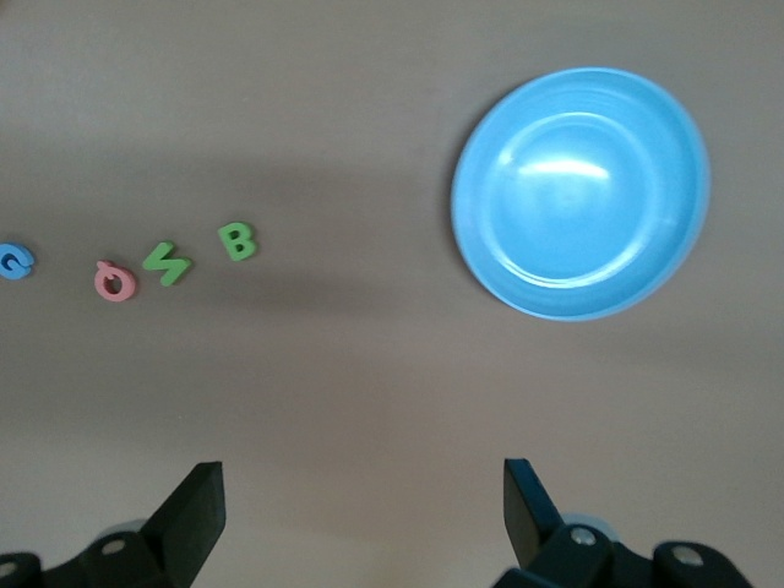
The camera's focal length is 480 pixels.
Does the blue plate @ (x=581, y=189) measure less than 10 cm from side to side?
(A) Yes
(B) No
(B) No
